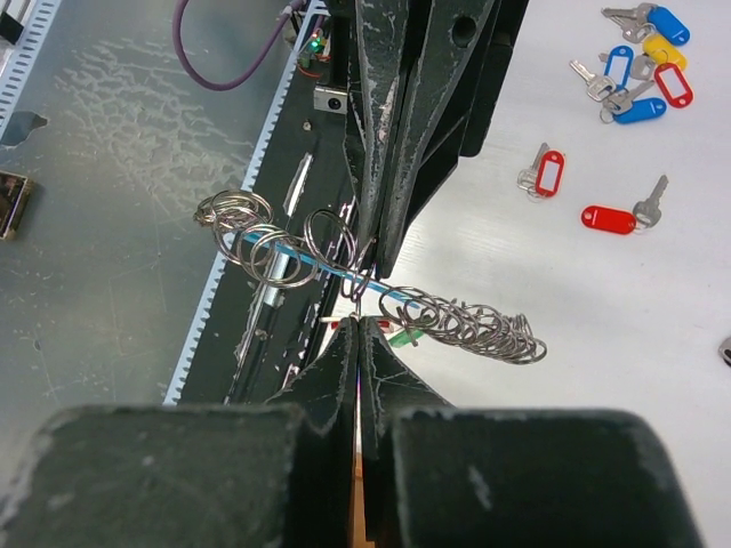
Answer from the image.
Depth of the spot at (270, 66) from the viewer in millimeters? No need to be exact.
The depth of the spot at (270, 66) is 510 millimeters.

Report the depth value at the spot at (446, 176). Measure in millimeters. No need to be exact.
From the viewpoint of this photo, the spot at (446, 176) is 188 millimeters away.

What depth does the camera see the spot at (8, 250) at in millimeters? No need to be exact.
The z-distance from the camera to the spot at (8, 250) is 520 millimeters.

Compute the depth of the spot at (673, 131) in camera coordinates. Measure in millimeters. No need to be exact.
The estimated depth of the spot at (673, 131) from the camera is 428 millimeters.

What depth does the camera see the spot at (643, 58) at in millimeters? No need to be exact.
From the viewpoint of this photo, the spot at (643, 58) is 442 millimeters away.

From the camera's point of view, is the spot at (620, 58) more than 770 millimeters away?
no

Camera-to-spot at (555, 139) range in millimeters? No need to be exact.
In camera coordinates, the spot at (555, 139) has a depth of 445 millimeters.

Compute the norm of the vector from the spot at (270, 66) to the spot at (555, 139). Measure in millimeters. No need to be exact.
The actual distance between the spot at (270, 66) and the spot at (555, 139) is close to 325 millimeters.

